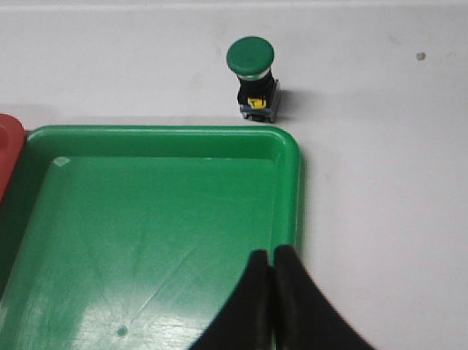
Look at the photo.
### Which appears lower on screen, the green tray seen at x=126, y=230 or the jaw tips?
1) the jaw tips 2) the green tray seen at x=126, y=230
1

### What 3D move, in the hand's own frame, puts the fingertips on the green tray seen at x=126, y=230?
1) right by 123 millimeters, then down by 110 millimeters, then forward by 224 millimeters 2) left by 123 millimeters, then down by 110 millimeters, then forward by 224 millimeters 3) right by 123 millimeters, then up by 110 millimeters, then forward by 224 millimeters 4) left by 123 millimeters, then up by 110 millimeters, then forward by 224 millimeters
2

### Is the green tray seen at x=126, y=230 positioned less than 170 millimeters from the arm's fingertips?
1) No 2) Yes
1

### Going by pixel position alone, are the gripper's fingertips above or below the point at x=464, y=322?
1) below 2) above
2

